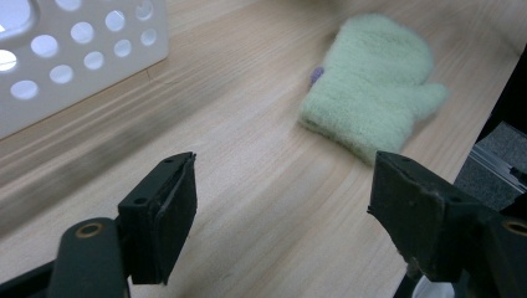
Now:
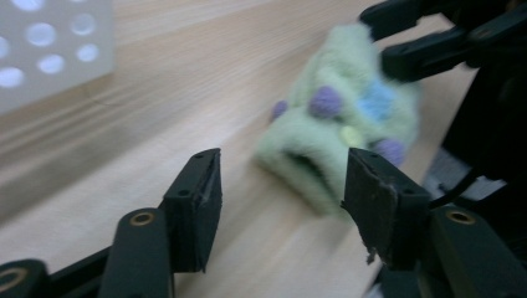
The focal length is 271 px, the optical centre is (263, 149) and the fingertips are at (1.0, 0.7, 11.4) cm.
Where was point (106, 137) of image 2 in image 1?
[168, 108]
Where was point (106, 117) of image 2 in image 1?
[166, 93]
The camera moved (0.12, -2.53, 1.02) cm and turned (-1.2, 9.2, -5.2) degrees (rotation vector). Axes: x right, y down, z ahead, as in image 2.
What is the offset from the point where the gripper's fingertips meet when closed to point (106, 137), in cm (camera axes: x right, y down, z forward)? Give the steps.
In image 1: (168, 108)
Lens distortion: small
Without the rotation = (168, 108) rotated by (1.2, -9.2, 5.2) degrees = (120, 88)
Parallax in y = 88 - 137 = -49 px
Pixels from centre = 88 - 149 = -61 px
Depth = (focal length · move down - pixels from centre · move ahead) / parallax = (271 · (-2.53) - (-61) · 1.02) / (-49) = (-685.63 - (-62.22)) / (-49) = -623.41 / (-49) = 12.7 cm
Right of the camera = (x - centre x) · depth / focal length = (106 - 263) · 12.7 / 271 = -7.4 cm
Down from the camera = (y - centre y) · depth / focal length = (137 - 149) · 12.7 / 271 = -0.6 cm
Offset = (right, down, depth) - fingertips = (-7.4, -0.6, 12.7) - (1.0, 0.7, 11.4) = (-8.4, -1.3, 1.3) cm
Between the fingers? no
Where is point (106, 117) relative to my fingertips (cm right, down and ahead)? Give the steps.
In image 1: (166, 93)
Lens distortion: small
Without the rotation = (166, 93) rotated by (1.2, -9.2, 5.2) degrees = (119, 71)
Parallax in y = 71 - 117 = -46 px
Pixels from centre = 71 - 149 = -78 px
Depth = (focal length · move down - pixels from centre · move ahead) / parallax = (271 · (-2.53) - (-78) · 1.02) / (-46) = (-685.63 - (-79.56)) / (-46) = -606.07 / (-46) = 13.2 cm
Right of the camera = (x - centre x) · depth / focal length = (106 - 263) · 13.2 / 271 = -7.6 cm
Down from the camera = (y - centre y) · depth / focal length = (117 - 149) · 13.2 / 271 = -1.6 cm
Offset = (right, down, depth) - fingertips = (-7.6, -1.6, 13.2) - (1.0, 0.7, 11.4) = (-8.6, -2.3, 1.8) cm
Between the fingers? no
